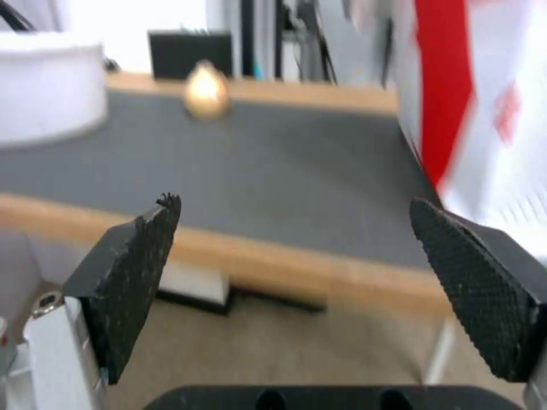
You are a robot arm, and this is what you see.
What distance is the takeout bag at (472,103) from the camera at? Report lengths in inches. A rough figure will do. about 8 inches
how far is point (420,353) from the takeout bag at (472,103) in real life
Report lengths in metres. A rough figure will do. about 1.10 metres
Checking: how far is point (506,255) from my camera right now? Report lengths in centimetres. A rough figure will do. about 8 centimetres
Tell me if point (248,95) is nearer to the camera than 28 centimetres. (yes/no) no
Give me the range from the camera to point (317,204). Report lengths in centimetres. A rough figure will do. about 28 centimetres
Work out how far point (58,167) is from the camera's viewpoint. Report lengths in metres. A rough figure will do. about 0.34 metres
